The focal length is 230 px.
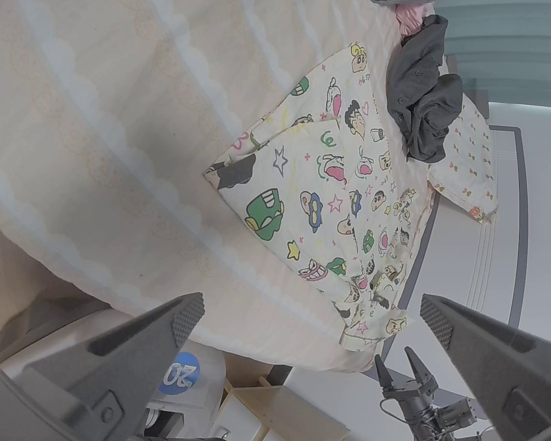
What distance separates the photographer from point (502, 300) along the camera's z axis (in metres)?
0.584

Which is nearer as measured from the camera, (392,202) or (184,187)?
(184,187)

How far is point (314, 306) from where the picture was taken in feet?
1.117

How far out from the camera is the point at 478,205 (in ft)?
2.397

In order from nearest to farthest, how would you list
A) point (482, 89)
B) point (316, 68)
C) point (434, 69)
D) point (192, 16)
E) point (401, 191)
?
point (192, 16)
point (316, 68)
point (434, 69)
point (401, 191)
point (482, 89)

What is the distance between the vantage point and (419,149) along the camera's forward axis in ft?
1.510

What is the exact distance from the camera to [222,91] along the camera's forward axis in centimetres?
16.8

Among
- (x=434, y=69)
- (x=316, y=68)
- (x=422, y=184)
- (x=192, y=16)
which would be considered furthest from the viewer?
(x=422, y=184)

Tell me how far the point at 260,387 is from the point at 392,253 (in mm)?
772

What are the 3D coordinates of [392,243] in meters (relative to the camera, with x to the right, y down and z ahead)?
(0.281, 0.063, 0.518)

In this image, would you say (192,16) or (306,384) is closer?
(192,16)

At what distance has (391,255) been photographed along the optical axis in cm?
51.4

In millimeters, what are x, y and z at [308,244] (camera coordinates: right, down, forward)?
(40, 29, 278)

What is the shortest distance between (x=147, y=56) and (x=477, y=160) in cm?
117.2

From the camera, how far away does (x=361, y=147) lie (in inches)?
12.82

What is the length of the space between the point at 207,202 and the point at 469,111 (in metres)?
1.273

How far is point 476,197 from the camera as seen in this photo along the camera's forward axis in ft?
2.367

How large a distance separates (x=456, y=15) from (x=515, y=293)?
1.449 meters

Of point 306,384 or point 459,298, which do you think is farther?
point 306,384

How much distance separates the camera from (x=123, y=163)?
13.7 centimetres

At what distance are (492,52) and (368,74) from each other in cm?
147.3

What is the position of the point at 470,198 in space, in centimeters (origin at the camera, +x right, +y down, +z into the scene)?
(77.9, -6.5, 73.1)

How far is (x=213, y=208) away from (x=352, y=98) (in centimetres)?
24.8
